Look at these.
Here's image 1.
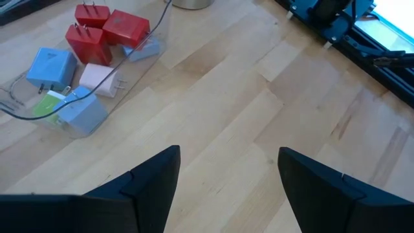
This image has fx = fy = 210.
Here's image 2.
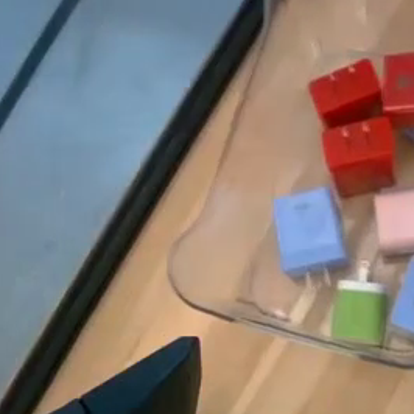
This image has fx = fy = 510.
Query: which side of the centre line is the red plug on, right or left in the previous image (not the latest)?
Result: Left.
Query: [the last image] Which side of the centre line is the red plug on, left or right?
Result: Right.
